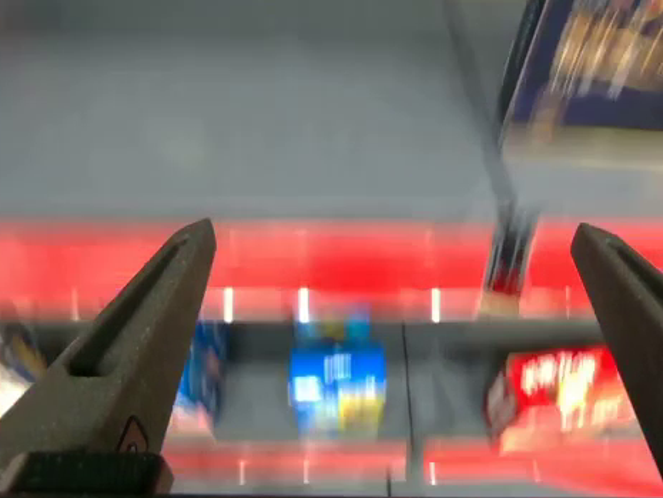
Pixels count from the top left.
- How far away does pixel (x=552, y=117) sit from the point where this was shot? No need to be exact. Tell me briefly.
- 24 centimeters from the camera.
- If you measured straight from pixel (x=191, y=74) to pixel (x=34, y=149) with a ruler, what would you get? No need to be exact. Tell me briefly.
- The distance is about 10 centimeters.
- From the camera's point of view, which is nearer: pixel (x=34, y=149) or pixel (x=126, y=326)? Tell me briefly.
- Pixel (x=126, y=326) is in front.
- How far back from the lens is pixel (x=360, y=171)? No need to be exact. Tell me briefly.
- Roughly 26 centimeters.
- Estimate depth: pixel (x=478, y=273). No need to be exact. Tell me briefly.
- I'd estimate 23 centimeters.
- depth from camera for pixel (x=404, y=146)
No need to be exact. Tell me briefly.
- Close to 27 centimeters.
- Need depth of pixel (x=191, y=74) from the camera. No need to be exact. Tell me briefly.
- It's 32 centimeters away.
